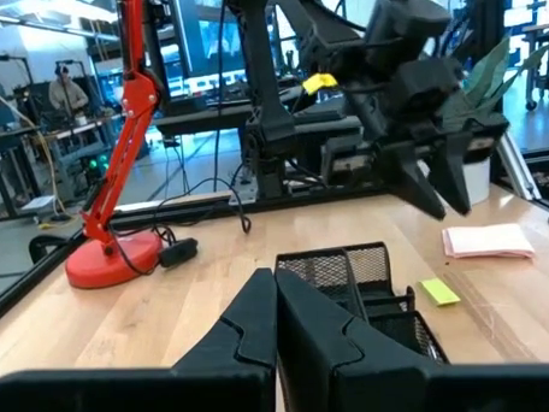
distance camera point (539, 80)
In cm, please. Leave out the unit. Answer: 424.2
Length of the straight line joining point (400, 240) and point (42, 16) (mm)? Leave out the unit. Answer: 5307
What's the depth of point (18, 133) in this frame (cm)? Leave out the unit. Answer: 341.7
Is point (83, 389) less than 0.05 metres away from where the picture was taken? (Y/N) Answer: Y.
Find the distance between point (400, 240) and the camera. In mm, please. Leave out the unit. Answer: 517
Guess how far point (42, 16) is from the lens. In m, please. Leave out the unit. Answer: 4.341
